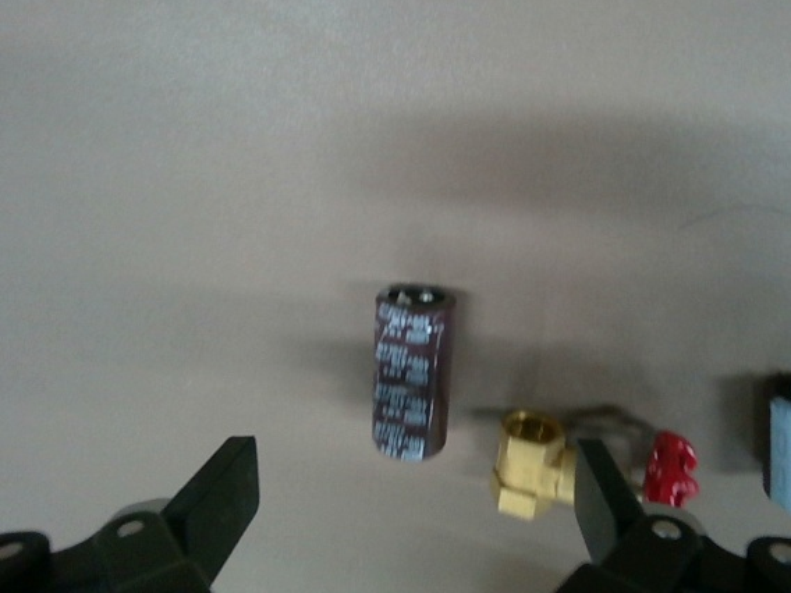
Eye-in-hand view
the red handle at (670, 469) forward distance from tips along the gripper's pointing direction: 0.025 metres
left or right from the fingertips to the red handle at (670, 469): Right
